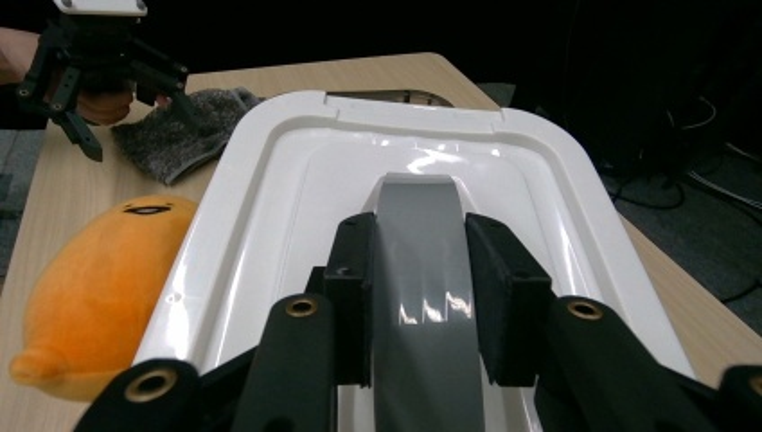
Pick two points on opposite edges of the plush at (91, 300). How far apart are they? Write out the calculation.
Actual size ≈ 12.6 cm
Edges: (52, 395), (135, 198)
Size in pixels = √((135 - 52)² + (395 - 198)²) = 214 px
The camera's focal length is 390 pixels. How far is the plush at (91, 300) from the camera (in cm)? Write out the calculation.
Depth = focal length × actual size / size in pixels = 390 × 12.6 / 214 = 23.0 cm
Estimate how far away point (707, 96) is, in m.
1.549
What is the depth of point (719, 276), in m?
1.319
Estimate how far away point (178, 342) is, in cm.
9.8
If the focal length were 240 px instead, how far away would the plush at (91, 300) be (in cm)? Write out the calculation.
Depth = focal length × actual size / size in pixels = 240 × 12.6 / 214 = 14.1 cm
